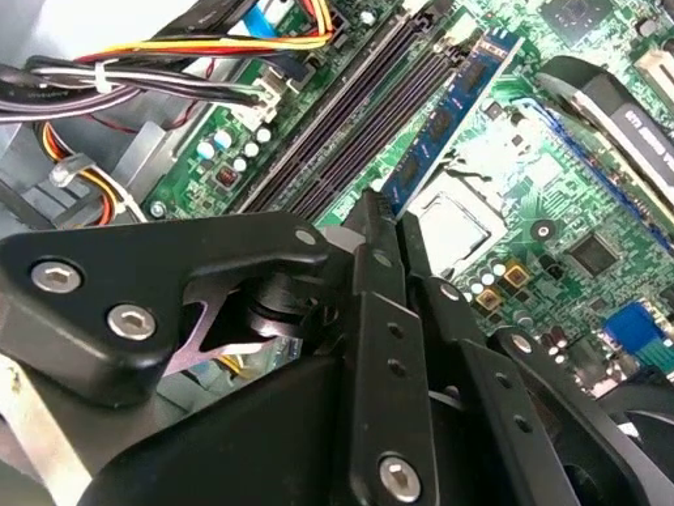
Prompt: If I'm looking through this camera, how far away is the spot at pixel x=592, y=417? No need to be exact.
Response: 0.10 metres.

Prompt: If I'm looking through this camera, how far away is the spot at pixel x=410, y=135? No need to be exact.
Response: 0.24 metres.

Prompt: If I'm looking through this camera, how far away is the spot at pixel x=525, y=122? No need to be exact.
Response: 0.23 metres.

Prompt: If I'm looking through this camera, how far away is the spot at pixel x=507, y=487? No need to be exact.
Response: 0.07 metres.

